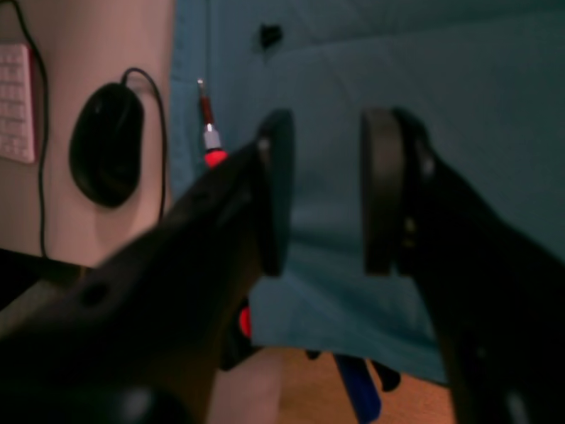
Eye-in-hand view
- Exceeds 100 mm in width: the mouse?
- No.
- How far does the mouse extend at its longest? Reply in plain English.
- End to end, the mouse spans about 103 mm.
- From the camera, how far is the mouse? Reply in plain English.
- Along the camera's viewing axis, the mouse is 314 mm out.
